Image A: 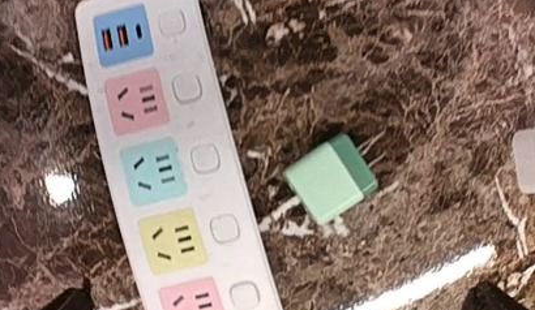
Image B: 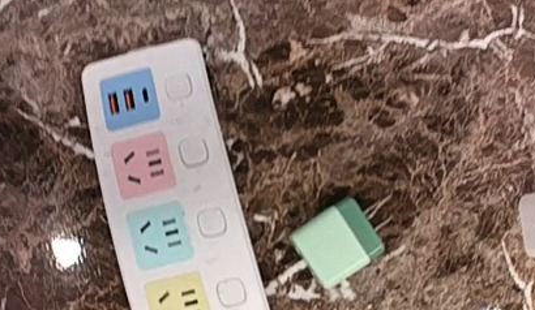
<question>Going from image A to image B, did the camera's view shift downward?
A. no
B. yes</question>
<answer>A</answer>
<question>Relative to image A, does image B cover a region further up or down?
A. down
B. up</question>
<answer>B</answer>
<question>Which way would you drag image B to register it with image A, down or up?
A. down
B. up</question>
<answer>B</answer>
